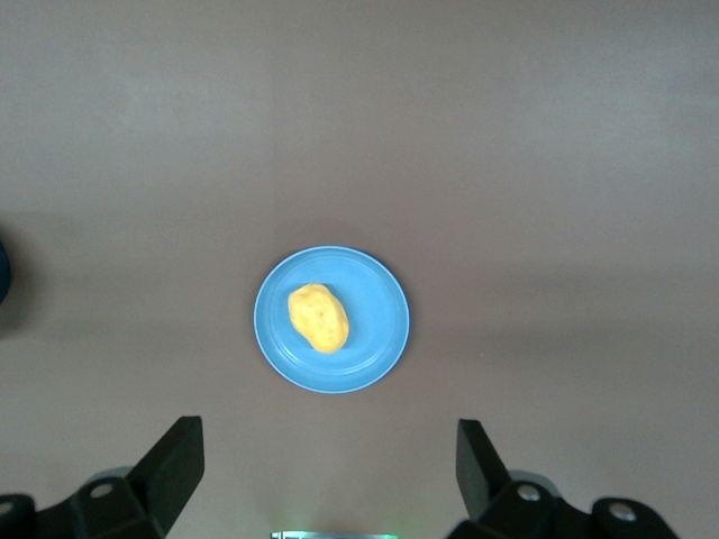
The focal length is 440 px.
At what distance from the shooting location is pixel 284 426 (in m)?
0.615

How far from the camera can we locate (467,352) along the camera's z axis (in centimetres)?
58.3

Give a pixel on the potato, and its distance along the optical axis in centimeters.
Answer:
(318, 319), 51.7 centimeters

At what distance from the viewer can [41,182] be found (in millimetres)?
547

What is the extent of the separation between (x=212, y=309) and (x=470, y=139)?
395mm

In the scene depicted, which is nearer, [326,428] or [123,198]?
[123,198]

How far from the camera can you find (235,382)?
0.602 m

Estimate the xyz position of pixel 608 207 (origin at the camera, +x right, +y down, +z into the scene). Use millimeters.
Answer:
(306, -80, 538)

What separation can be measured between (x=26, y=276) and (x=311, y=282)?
0.385m

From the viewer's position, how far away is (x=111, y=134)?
0.531 meters

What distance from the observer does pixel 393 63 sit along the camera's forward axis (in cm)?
50.6

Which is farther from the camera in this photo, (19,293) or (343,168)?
(19,293)

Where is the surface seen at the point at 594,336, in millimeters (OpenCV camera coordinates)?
(309, 87, 575)

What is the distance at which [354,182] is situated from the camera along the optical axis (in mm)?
538

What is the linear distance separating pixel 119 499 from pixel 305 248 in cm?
46.2

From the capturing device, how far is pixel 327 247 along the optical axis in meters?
0.537

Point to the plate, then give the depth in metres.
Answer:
[380, 326], 0.568 metres

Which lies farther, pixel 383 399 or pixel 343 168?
pixel 383 399

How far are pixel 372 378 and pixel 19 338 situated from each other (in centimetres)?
49.0
